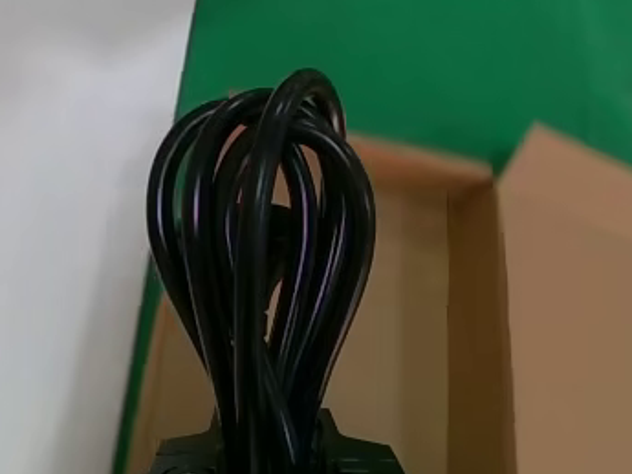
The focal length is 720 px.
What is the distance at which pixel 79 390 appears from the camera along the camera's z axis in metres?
0.37

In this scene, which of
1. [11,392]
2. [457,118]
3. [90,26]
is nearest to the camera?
[11,392]

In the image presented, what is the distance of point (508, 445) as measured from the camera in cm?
40.3

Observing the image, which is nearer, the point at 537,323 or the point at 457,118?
the point at 537,323

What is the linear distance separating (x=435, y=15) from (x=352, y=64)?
0.09 m

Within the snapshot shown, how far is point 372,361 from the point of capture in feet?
1.46

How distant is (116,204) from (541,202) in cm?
26.0

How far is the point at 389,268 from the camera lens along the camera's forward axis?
466 mm

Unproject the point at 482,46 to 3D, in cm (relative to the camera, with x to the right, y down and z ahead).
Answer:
(12.5, -14.4, 54.6)

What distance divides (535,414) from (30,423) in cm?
26.7

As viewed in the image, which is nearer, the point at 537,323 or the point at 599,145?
the point at 537,323

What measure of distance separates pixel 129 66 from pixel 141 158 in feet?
0.20

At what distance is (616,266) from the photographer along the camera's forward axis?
1.617 feet

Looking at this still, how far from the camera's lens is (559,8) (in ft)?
1.92

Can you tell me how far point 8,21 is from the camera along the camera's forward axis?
40.6 centimetres

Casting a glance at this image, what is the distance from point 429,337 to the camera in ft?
1.51

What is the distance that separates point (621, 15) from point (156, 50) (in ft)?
1.29

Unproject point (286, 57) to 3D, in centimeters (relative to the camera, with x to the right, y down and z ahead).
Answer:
(-2.0, -12.3, 48.5)

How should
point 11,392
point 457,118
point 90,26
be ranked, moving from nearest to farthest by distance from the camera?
point 11,392 < point 90,26 < point 457,118

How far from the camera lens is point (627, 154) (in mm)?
560

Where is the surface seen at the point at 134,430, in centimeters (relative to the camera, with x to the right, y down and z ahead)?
(-9.4, 10.0, 37.4)

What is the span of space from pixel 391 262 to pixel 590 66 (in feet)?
0.81
